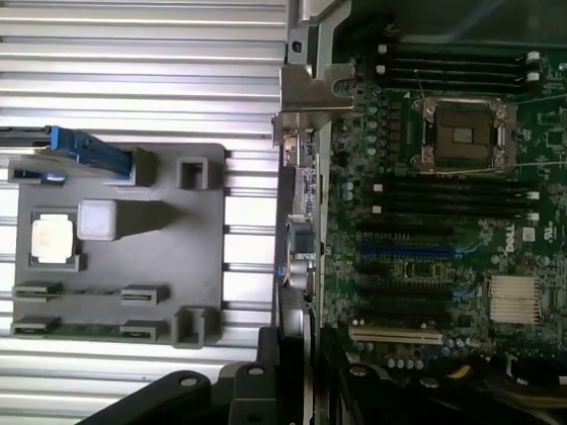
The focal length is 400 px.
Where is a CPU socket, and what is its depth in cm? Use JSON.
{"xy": [466, 136], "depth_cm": 39.3}
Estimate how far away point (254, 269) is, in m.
0.42
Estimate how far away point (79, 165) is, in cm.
32.6
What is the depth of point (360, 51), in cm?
39.8
